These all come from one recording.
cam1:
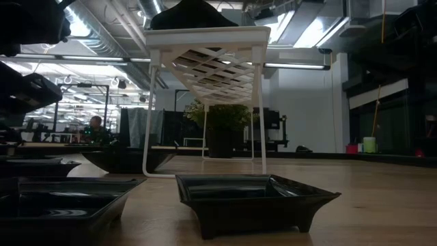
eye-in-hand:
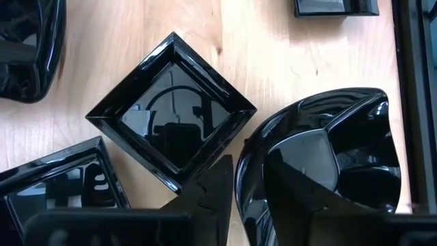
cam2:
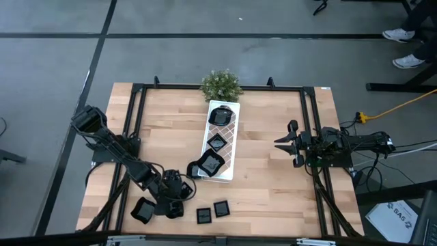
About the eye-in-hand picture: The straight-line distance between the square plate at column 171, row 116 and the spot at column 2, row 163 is 87 millimeters.
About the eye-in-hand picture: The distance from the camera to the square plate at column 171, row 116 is 125 millimeters.
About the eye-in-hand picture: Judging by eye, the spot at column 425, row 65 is 174 millimeters from the camera.
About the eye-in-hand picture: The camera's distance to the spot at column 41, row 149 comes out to 115 millimeters.
